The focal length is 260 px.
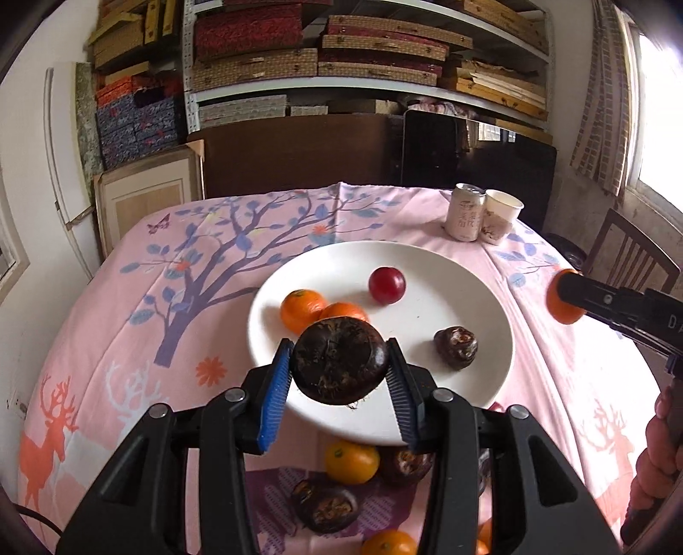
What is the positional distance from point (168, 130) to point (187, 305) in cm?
114.4

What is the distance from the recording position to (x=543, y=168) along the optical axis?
1.010 meters

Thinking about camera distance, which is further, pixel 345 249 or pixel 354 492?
pixel 345 249

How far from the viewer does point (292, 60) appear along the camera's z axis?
2.527 feet

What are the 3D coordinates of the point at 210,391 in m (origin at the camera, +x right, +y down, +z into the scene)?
(-0.116, 0.100, 0.203)

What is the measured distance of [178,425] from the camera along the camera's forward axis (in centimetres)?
6.5

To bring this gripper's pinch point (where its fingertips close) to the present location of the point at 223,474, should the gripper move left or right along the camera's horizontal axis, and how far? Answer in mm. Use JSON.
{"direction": "left", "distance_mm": 27}

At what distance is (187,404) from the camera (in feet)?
0.624

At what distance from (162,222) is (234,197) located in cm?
17.4

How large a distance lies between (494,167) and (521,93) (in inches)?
19.30

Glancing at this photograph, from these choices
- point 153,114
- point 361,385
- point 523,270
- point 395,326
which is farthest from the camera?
point 153,114

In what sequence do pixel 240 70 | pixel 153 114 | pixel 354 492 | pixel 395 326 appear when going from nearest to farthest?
pixel 354 492 < pixel 395 326 < pixel 240 70 < pixel 153 114

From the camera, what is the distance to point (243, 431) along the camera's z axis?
65 mm

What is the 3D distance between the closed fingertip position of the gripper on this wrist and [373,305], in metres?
0.161

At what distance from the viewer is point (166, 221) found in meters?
0.466

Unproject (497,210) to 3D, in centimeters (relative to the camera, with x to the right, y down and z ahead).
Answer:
(26.7, -11.9, 37.2)

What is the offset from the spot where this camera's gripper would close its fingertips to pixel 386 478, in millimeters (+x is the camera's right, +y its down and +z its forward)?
(34, 105, 15)

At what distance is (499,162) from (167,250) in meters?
1.363

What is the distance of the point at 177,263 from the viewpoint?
356mm

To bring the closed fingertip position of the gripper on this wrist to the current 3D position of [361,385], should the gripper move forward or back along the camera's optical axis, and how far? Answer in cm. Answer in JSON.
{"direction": "back", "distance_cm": 3.3}

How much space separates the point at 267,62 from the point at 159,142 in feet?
2.100

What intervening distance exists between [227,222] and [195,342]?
0.272 m

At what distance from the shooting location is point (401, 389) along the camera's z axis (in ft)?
0.293

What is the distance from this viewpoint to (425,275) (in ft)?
1.049

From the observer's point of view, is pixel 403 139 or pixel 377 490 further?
pixel 403 139

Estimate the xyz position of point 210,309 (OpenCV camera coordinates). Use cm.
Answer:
(-15.0, 3.3, 28.4)

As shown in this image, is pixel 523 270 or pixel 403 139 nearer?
pixel 523 270
